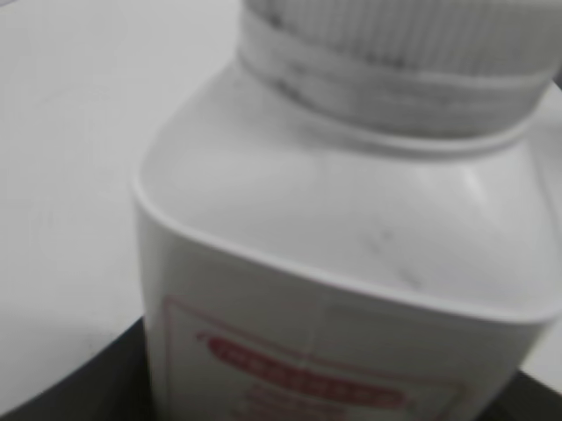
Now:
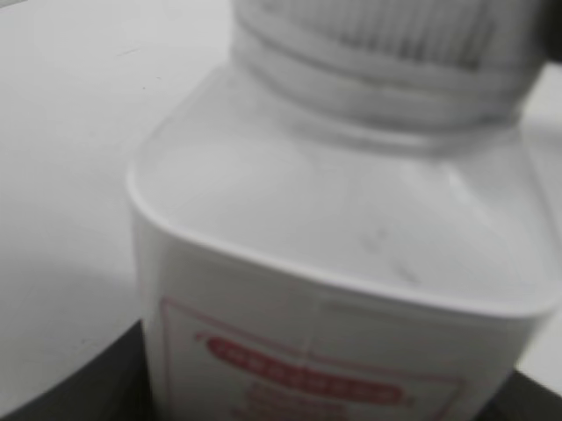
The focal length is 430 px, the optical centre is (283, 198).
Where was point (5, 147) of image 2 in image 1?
out of view
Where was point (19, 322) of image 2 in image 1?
[8, 388]
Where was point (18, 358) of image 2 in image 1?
out of view
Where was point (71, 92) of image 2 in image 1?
[33, 125]
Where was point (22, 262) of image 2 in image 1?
[3, 324]
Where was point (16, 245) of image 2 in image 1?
out of view
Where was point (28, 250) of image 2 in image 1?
[7, 310]
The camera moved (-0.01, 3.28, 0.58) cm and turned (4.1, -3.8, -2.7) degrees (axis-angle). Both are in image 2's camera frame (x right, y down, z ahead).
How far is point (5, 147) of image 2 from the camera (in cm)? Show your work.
Match in image 1: out of view, so can't triangulate
Depth by eye ≈ 21.8 cm
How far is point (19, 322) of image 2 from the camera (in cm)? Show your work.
Match in image 1: (8, 388)
Lens distortion: small
Without the rotation = (8, 388) rotated by (-4.1, 3.8, 2.7) degrees = (29, 405)
Shift in y = 405 - 322 = 83 px
Pixels from centre = 405 - 198 = 207 px
Depth = (focal length * move down - pixels from centre * move ahead) / shift = (430 * 3.28 - 207 * 0.58) / 83 = (1410.4 - 120.06) / 83 = 1290.34 / 83 = 15.5 cm
